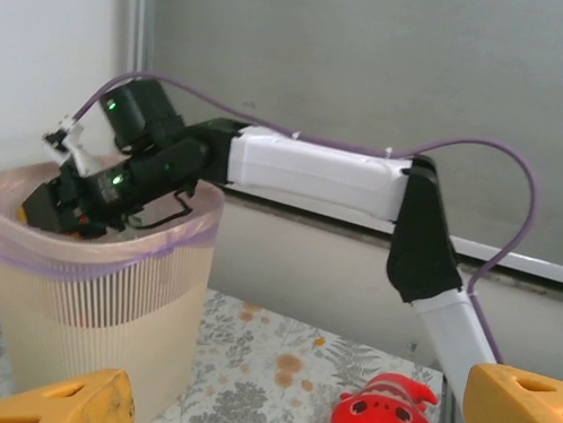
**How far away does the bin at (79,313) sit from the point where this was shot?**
45.7 centimeters

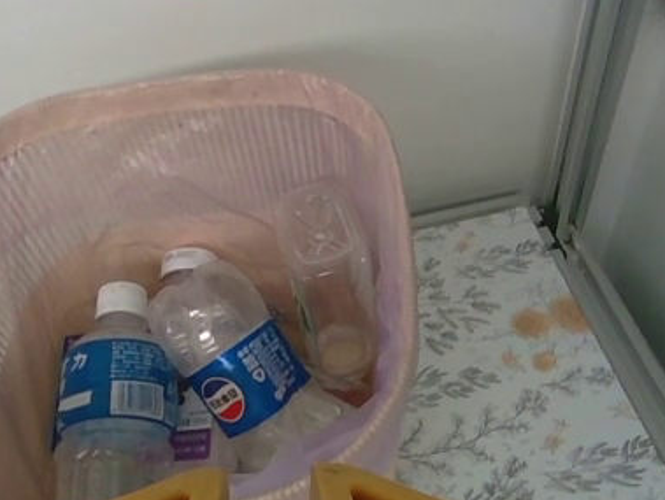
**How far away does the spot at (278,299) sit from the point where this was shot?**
48.7 centimeters

